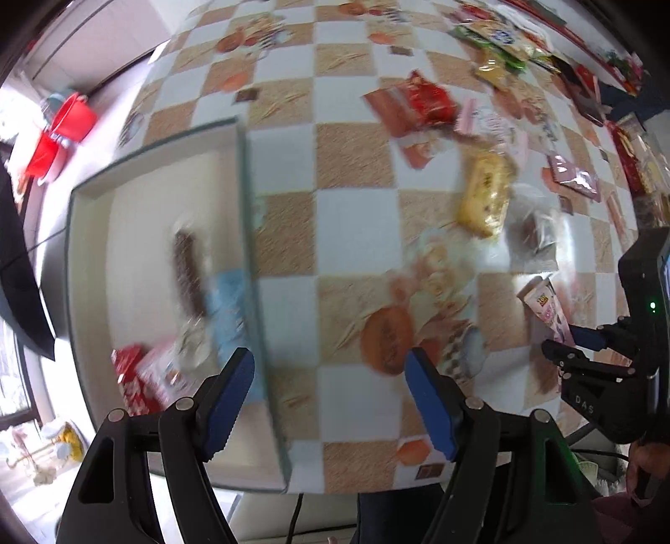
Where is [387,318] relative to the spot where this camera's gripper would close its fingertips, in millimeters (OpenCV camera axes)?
(39, -12, 38)

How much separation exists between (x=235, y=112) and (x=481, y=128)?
20.9 cm

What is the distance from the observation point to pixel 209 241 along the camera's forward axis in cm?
17.0

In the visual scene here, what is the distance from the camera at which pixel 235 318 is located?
0.160 metres

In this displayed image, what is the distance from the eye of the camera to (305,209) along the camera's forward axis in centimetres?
17.2

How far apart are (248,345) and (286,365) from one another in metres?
0.030

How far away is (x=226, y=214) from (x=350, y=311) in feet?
0.367

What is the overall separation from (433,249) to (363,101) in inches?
5.32

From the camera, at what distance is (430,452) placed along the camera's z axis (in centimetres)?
16.1

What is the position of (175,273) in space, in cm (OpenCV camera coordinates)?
(-11.6, -0.8, 16.9)

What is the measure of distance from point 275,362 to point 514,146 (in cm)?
26.1

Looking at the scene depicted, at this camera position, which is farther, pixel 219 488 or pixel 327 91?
pixel 327 91

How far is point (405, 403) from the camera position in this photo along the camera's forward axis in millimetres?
165

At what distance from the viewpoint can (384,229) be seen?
17.0cm

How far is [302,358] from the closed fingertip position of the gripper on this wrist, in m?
0.046

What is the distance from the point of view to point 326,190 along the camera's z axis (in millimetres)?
172

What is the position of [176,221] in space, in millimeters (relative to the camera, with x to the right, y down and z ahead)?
(-120, -50, 171)

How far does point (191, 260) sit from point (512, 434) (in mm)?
205

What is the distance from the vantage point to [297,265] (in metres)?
0.172

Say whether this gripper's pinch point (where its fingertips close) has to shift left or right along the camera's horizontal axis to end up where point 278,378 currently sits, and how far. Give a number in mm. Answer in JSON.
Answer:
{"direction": "left", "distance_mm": 35}

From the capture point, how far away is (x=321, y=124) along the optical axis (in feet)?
0.571

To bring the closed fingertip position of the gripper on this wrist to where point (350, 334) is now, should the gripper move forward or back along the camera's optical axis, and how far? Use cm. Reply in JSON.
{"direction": "forward", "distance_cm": 3.8}

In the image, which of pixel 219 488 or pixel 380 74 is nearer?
pixel 219 488

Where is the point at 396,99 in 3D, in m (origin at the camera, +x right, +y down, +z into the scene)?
(0.057, -0.157, 0.172)
